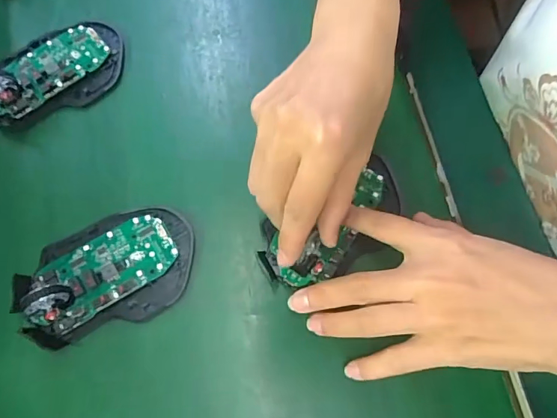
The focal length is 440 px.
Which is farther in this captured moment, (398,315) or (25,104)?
(25,104)

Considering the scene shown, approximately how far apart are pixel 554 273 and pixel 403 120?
336 mm

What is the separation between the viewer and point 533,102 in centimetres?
26.5

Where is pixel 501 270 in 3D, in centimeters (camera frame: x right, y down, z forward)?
(11.2, 3.1, 22.2)

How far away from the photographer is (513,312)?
216mm

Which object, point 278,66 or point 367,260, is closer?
point 367,260

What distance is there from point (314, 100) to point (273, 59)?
163 millimetres

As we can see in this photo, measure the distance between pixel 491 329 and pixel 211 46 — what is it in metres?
0.288

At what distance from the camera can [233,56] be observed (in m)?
0.359

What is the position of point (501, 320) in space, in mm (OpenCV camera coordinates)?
(109, 55, 217)

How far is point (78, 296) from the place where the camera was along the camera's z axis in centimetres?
28.2

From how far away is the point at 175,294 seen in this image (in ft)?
0.962

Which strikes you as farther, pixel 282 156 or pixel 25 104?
pixel 25 104

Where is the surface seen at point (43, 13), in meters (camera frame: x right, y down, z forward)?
(-0.201, -0.167, 0.380)

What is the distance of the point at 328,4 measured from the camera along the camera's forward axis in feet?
0.844

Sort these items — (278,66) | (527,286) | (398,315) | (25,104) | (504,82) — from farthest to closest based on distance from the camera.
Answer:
(278,66) > (25,104) > (504,82) > (398,315) > (527,286)

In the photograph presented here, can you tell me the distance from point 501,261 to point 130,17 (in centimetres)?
33.1

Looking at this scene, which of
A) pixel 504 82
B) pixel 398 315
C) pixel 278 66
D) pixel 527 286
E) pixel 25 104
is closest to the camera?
pixel 527 286

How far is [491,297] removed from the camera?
22.0cm

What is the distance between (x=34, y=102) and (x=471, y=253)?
0.317m

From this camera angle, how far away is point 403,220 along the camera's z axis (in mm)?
262

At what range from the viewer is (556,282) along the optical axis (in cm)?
21.5

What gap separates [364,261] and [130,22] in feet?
0.881
